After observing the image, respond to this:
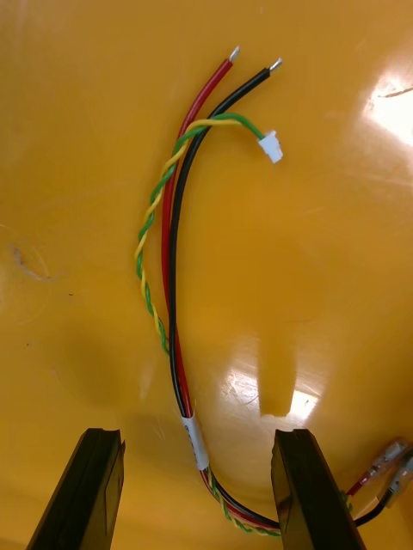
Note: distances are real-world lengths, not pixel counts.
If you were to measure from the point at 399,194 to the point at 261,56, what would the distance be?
0.146ft

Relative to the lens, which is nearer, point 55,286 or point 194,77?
point 194,77

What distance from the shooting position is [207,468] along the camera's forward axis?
4.58 inches

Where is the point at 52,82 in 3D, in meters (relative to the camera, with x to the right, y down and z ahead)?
(-0.032, -0.042, 0.073)

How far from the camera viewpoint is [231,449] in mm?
117

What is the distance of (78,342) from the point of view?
101mm

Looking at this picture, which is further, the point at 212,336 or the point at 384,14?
the point at 212,336

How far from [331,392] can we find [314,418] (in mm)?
12

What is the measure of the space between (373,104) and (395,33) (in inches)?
0.50

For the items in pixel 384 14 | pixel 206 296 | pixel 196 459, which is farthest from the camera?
pixel 196 459

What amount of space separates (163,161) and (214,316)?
0.044 m

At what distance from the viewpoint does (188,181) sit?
80 mm

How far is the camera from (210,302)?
0.307 ft

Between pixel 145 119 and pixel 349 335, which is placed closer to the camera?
pixel 145 119

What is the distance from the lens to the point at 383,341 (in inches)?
3.80

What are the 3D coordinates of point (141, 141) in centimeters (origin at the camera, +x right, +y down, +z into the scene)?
(-1.3, -3.0, 7.7)

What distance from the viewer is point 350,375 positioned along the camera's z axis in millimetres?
102

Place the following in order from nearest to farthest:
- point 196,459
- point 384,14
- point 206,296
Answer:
point 384,14, point 206,296, point 196,459

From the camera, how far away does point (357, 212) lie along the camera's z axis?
0.269ft

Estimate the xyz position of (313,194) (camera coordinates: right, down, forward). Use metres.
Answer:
(0.027, -0.019, 0.081)

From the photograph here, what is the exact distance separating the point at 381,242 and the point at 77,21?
0.277ft

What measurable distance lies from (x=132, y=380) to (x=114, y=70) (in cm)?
8.4

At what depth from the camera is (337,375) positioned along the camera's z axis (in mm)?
102
